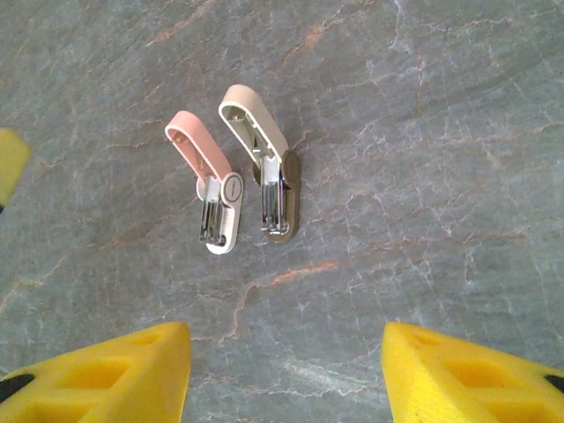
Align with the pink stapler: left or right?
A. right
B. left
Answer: B
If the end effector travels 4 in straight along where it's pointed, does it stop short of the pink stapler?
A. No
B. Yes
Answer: B
